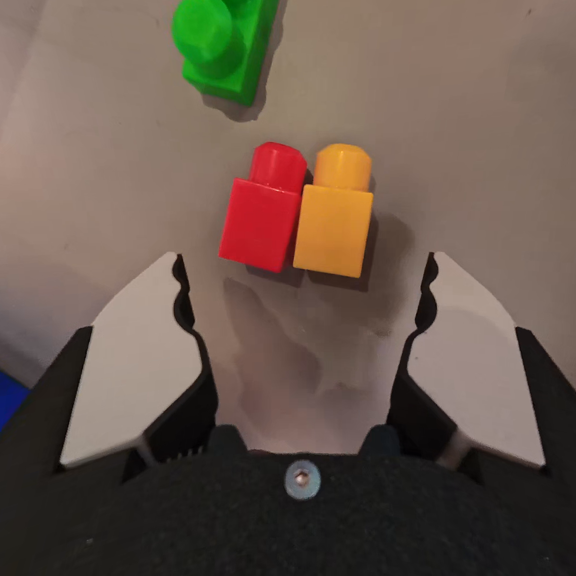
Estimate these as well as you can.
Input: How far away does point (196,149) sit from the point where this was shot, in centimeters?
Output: 17.0 centimeters.
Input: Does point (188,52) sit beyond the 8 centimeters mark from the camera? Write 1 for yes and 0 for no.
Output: 1
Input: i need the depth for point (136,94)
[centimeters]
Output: 17.0 centimeters.
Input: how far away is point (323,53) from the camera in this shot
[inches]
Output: 5.8 inches.
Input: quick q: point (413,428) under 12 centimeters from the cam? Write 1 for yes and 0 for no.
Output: 1
